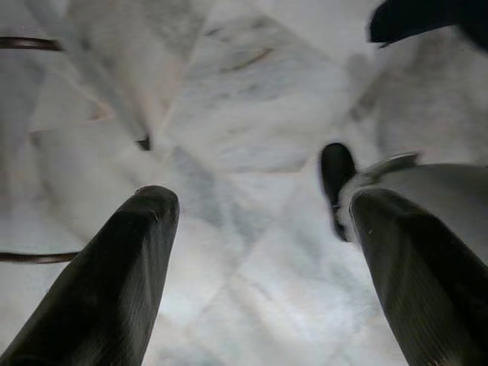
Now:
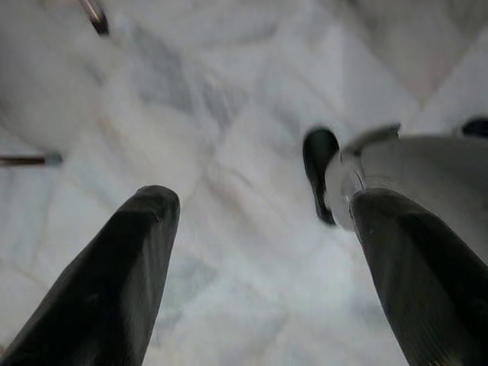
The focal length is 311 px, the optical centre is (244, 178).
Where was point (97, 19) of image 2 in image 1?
[142, 139]
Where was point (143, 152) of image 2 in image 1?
[174, 257]
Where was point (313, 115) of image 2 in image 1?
[333, 243]
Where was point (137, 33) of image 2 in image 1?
[176, 152]
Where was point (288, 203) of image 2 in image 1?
[304, 319]
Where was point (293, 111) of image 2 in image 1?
[314, 238]
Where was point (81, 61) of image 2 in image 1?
[126, 171]
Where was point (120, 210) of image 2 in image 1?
on the gripper
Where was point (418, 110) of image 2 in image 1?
hidden
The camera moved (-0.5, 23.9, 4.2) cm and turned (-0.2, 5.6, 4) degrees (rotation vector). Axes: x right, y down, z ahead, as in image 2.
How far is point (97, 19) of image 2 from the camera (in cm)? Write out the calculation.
In image 1: (142, 139)
Lens distortion: small
Without the rotation = (142, 139) rotated by (0.2, -5.6, -4) degrees = (104, 145)
Shift in y = 145 - 19 = 126 px
Pixels from centre = 145 - 178 = -33 px
Depth = (focal length * move down - pixels from centre * move ahead) / shift = (311 * 23.9 - (-33) * 4.2) / 126 = (7432.9 - (-138.6)) / 126 = 7571.5 / 126 = 60.1 cm
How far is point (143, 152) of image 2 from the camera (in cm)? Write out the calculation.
In image 1: (174, 257)
Lens distortion: small
Without the rotation = (174, 257) rotated by (0.2, -5.6, -4) degrees = (147, 264)
Shift in y = 264 - 152 = 112 px
Pixels from centre = 264 - 178 = 86 px
Depth = (focal length * move down - pixels from centre * move ahead) / shift = (311 * 23.9 - 86 * 4.2) / 112 = (7432.9 - 361.2) / 112 = 7071.7 / 112 = 63.1 cm
